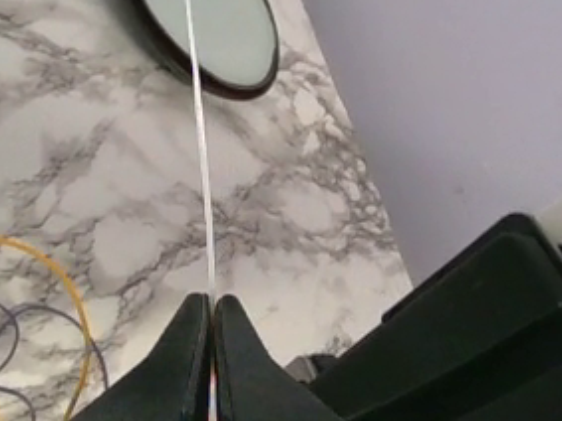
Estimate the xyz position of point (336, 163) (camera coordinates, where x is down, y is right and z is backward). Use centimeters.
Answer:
(-4.8, 5.6, -80.9)

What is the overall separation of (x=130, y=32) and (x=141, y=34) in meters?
0.013

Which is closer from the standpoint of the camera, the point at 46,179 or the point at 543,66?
the point at 46,179

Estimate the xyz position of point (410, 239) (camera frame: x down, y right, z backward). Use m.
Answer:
(0.034, 0.151, -0.934)

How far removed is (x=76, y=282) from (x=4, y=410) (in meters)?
0.097

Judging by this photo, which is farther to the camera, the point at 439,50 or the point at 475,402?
the point at 439,50

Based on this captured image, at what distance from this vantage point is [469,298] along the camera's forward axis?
18.5 cm

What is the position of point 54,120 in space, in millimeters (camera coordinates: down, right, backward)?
(-62, -155, -521)

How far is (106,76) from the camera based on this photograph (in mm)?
577

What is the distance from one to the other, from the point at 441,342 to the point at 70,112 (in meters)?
0.410

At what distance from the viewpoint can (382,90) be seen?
0.931m

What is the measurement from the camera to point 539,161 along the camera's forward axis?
84.5cm

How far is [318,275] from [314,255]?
1.9 centimetres

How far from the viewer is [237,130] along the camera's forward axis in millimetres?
690

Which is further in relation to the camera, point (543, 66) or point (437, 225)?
point (437, 225)

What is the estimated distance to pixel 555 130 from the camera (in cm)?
83.2

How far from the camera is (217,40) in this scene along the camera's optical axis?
2.219 ft

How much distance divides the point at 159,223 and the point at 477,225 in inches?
17.50

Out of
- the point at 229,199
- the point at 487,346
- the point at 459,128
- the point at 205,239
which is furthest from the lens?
the point at 459,128

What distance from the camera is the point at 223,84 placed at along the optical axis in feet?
2.128

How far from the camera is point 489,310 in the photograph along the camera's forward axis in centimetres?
18.2

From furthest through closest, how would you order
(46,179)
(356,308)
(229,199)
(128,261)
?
(356,308) → (229,199) → (128,261) → (46,179)

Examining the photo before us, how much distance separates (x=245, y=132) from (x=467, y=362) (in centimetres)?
53.5
